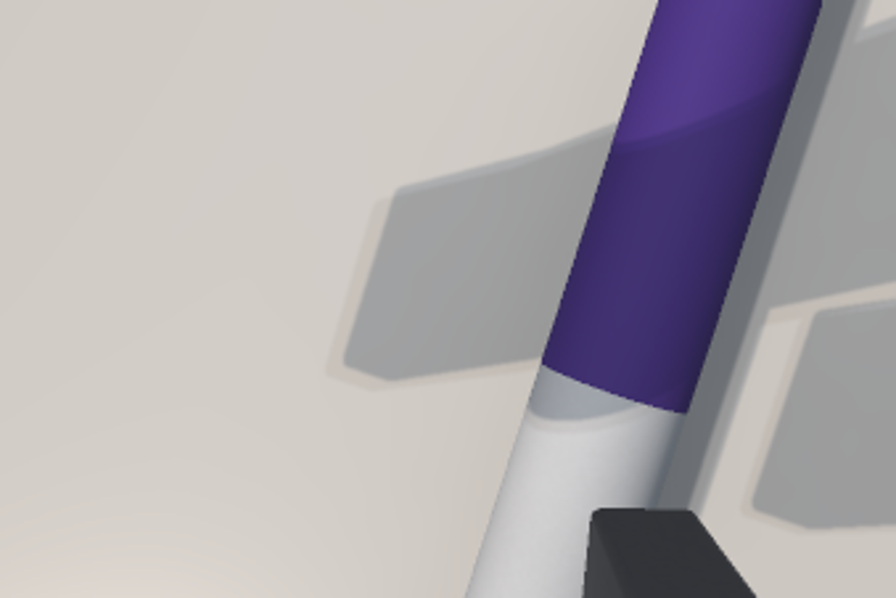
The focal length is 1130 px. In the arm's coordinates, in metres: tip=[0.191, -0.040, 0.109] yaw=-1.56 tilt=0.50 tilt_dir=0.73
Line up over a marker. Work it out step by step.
Marker: at (630, 329)
Spot straight below the gripper: (386, 522)
Gap right in the picture ≈ 0.030 m
Gap up in the picture ≈ 0.025 m
Picture right, in the arm's axes = (cos(yaw), sin(yaw)) = (cos(-1.56), sin(-1.56)) = (0.011, -1.000)
Picture up, in the arm's axes = (-sin(yaw), cos(yaw)) = (1.000, 0.011)
Move = gap right * picture right + gap up * picture up = 0.030 * (0.011, -1.000) + 0.025 * (1.000, 0.011) = (0.025, -0.030) m
Goal = tip + move = (0.191, -0.040) + (0.025, -0.030) = (0.216, -0.070) m
Length of the move = sqrt(0.025^2 + (-0.030)^2) = 0.039 m
Already lined up (within 0.02 m)? 0.039 >= 0.02, so no
